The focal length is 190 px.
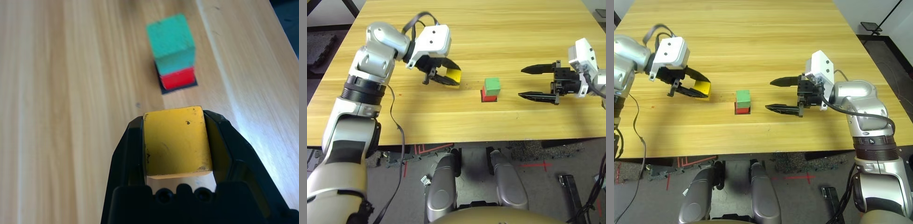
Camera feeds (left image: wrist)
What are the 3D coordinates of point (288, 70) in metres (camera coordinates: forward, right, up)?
(0.223, 0.167, 0.052)

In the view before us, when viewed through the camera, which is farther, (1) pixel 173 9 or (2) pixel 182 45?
(1) pixel 173 9

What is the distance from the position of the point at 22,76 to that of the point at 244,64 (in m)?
0.343

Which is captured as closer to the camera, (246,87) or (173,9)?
(246,87)

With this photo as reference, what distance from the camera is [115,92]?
26.3 cm

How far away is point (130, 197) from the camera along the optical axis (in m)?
0.060

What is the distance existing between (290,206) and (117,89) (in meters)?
0.242

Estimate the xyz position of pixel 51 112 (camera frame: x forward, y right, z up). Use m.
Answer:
(0.276, -0.150, 0.001)

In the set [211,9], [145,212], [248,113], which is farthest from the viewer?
[211,9]

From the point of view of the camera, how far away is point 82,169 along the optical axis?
244 millimetres

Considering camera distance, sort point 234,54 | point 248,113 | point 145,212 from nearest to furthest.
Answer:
point 145,212 → point 248,113 → point 234,54

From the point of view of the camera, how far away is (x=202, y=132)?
10.7cm

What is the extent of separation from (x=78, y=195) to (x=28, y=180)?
0.267 ft

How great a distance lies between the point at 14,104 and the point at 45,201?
0.161m

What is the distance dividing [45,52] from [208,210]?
346 millimetres

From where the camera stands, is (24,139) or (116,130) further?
(24,139)

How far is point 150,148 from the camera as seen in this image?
0.357ft

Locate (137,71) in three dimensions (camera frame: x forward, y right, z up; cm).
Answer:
(26.5, -1.9, 6.0)

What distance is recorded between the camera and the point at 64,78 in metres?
0.287

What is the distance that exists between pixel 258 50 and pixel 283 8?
112.5 cm

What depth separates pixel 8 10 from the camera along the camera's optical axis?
0.351m

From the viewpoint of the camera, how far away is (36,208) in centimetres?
24.2

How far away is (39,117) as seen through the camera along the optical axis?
0.912 feet
